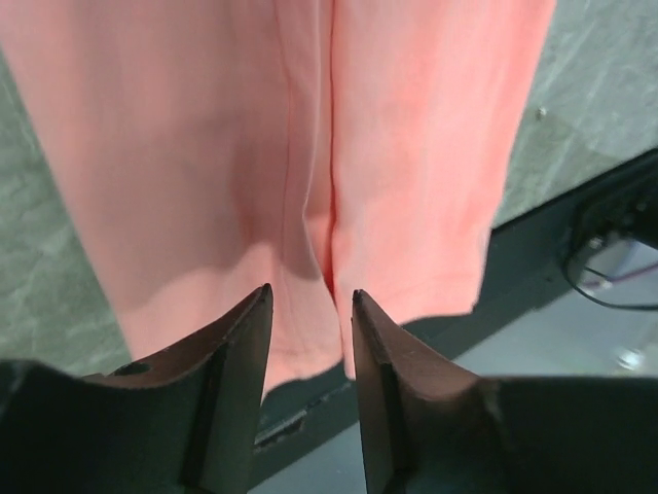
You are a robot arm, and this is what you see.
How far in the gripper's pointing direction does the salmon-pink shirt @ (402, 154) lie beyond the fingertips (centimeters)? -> 8.1cm
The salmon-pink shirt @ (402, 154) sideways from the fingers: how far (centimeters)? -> 4.2cm right
